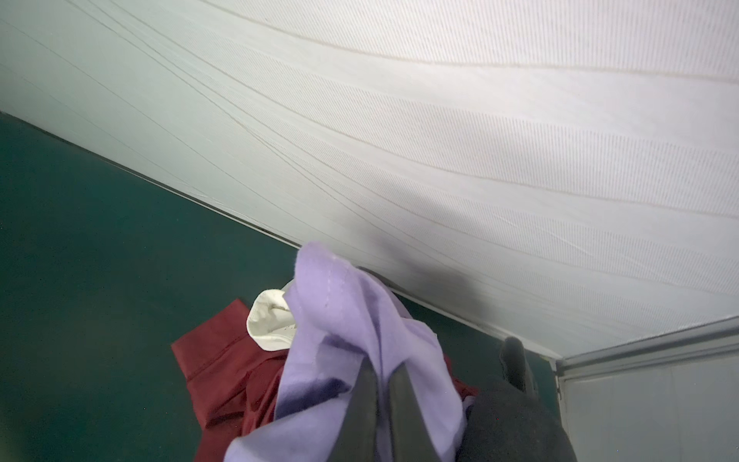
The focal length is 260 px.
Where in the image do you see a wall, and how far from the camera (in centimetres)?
column 479, row 160, 28.2 cm

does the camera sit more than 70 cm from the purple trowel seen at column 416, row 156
not in this picture

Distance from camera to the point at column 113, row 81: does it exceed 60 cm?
no

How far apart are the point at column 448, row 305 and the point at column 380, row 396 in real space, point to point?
47.4 cm

